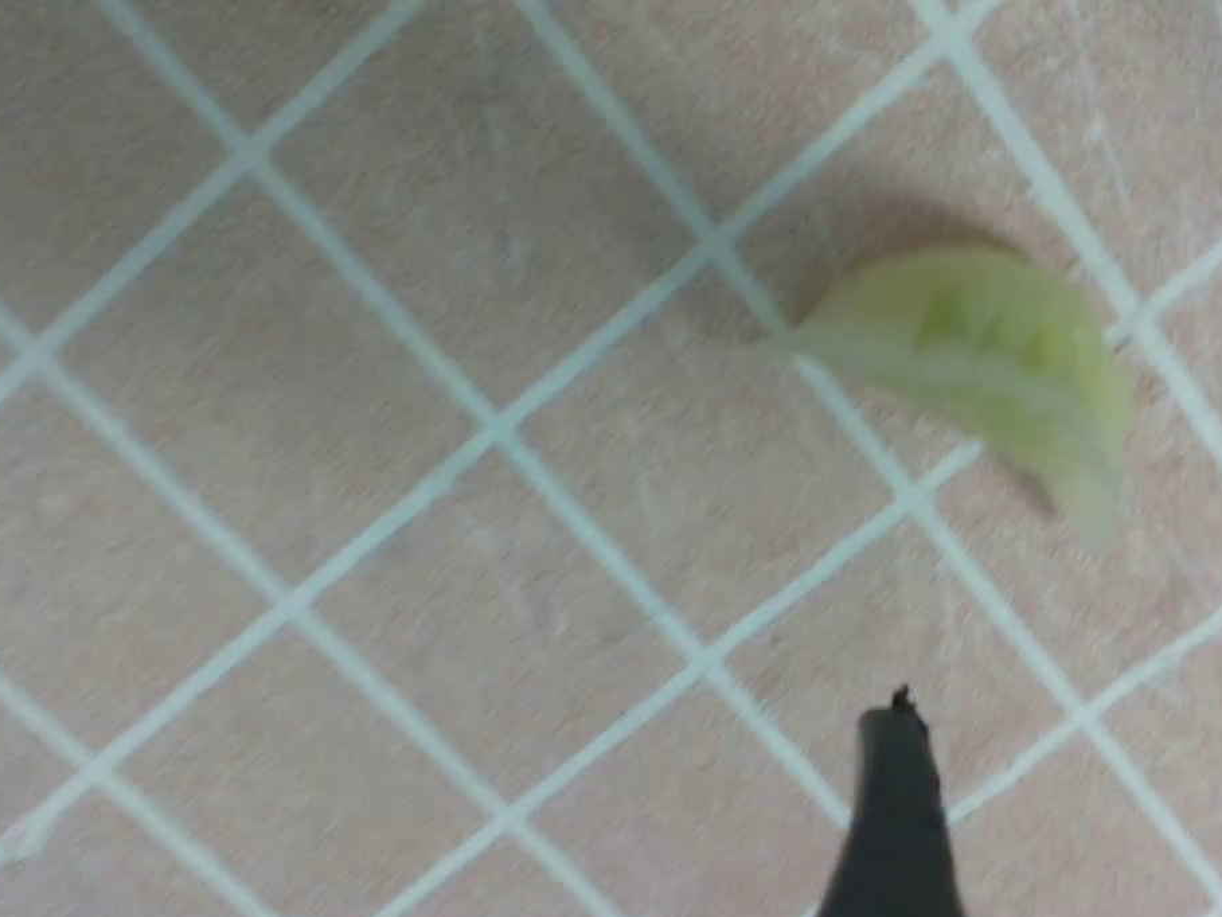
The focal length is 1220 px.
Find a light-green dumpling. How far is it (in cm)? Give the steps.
Location: (980, 363)
Edges: (949, 425), (1048, 271)
Span in the image = √((1048 - 949)² + (425 - 271)²) = 183 px
Physical span ≈ 2.5 cm
Depth = focal length · physical span / span in the image = 1220 · 2.5 / 183 = 16.7 cm
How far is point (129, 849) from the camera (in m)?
0.192
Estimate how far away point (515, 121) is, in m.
0.166
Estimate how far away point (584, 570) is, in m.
0.186
